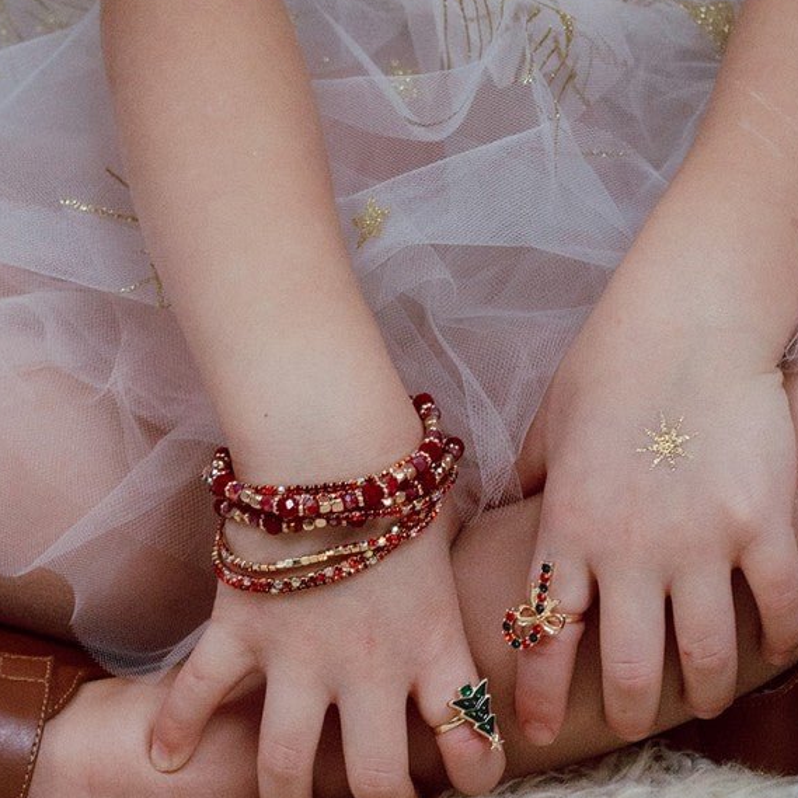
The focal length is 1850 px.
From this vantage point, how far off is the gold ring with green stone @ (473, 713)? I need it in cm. 39.6 cm
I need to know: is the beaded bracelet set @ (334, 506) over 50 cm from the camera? no
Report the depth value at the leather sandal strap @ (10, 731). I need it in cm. 43.5 cm
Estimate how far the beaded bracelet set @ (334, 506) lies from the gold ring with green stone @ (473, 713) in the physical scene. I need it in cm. 5.4 cm
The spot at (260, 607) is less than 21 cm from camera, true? no
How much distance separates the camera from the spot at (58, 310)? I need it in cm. 44.8 cm
